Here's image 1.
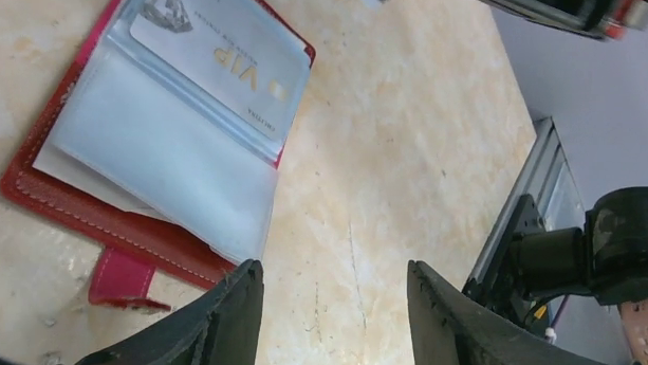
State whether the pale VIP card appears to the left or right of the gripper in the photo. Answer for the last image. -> left
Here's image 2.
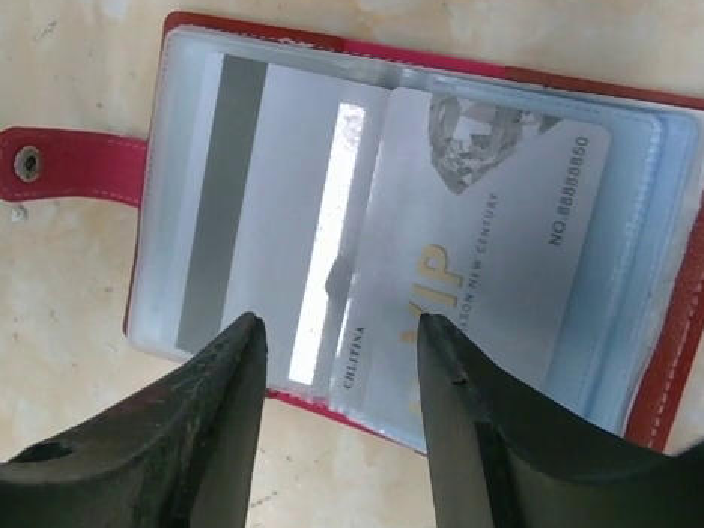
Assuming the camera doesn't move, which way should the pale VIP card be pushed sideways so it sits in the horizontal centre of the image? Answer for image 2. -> left
